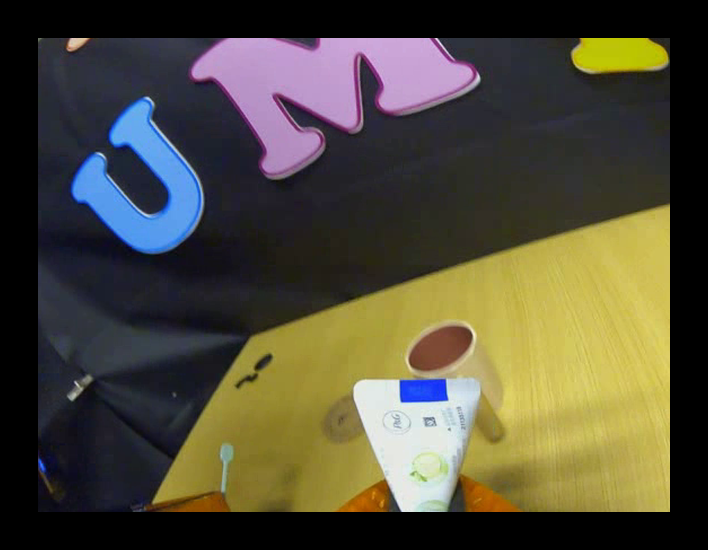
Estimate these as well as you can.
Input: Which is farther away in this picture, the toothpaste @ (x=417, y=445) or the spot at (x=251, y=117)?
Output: The spot at (x=251, y=117)
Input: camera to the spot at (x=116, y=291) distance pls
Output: Around 82.6 centimeters
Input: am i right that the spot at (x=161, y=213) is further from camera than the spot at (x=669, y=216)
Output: Yes
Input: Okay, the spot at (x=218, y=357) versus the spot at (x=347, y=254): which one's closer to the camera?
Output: The spot at (x=347, y=254)
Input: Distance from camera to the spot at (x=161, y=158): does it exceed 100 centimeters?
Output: No
